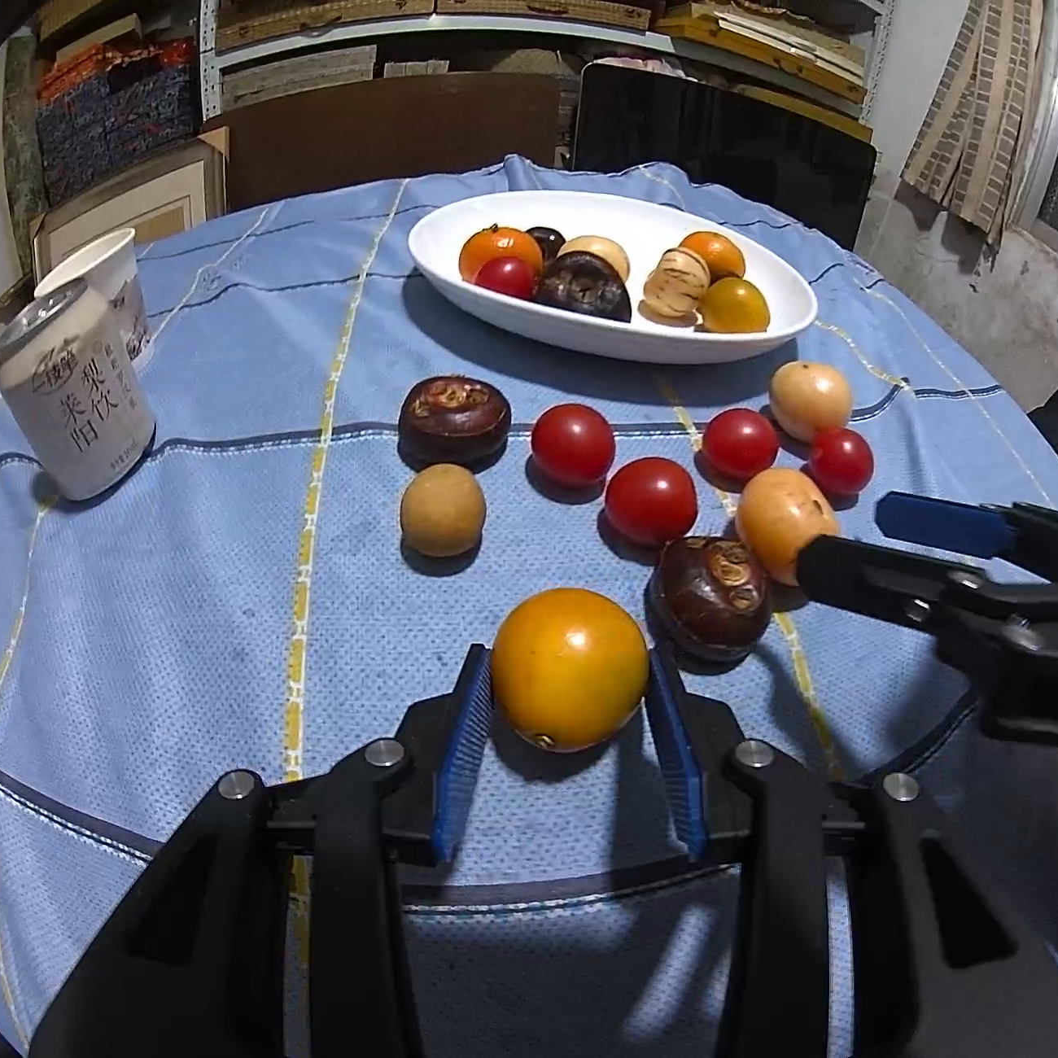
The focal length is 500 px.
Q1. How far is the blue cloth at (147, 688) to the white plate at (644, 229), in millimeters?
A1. About 434 mm

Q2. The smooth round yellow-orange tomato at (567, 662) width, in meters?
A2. About 0.036 m

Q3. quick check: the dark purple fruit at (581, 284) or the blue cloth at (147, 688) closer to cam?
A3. The blue cloth

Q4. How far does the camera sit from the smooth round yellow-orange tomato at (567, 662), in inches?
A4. About 4.1 in

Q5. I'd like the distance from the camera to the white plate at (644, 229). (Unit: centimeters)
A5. About 35.3 cm

